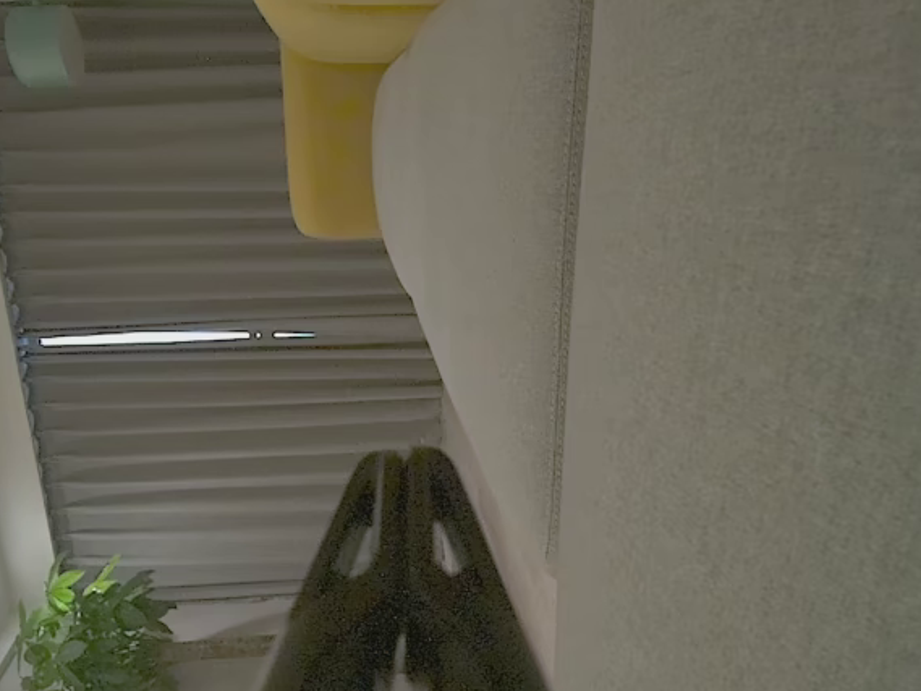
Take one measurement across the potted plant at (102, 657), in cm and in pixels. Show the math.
Physical size: about 55.9 cm
Edge pixels: (22, 669), (161, 649)
Apparent size = sqrt((161 - 22)^2 + (669 - 649)^2) = 140 px
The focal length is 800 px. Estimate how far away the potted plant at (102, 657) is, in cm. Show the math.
Depth = focal length * physical size / apparent size = 800 * 55.9 / 140 = 319.4 cm
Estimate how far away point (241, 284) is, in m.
3.67
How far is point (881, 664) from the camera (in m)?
0.17
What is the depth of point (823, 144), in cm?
18.1
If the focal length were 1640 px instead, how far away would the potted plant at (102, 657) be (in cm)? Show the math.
Depth = focal length * physical size / apparent size = 1640 * 55.9 / 140 = 654.8 cm
